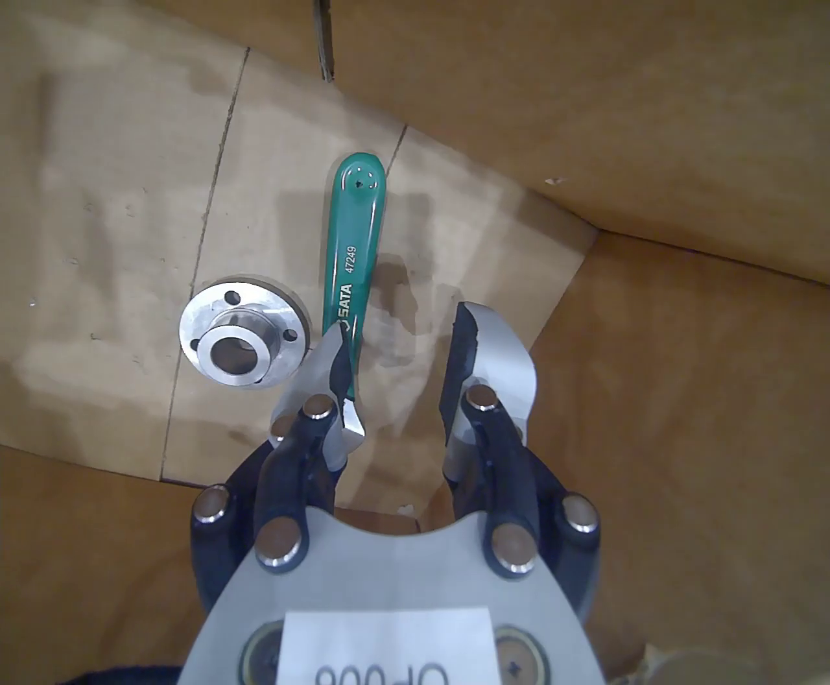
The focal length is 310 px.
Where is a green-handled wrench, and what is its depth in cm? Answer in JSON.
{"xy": [353, 246], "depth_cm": 13.3}
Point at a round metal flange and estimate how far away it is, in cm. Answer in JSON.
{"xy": [244, 340], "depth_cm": 13.4}
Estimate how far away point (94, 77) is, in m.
0.098
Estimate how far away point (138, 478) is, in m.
0.172
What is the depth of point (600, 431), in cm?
12.7
